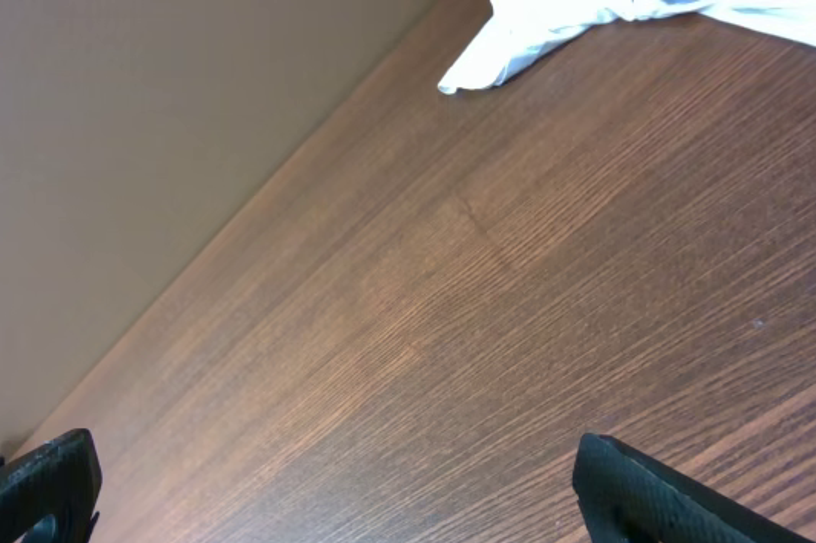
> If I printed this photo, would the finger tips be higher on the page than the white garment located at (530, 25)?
No.
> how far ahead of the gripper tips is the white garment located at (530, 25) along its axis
347 mm or so.
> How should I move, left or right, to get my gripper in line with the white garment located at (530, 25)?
It's right for the white garment located at (530, 25).
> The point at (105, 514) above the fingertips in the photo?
No.
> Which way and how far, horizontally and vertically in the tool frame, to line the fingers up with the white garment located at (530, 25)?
Go 136 mm to the right and 88 mm up.
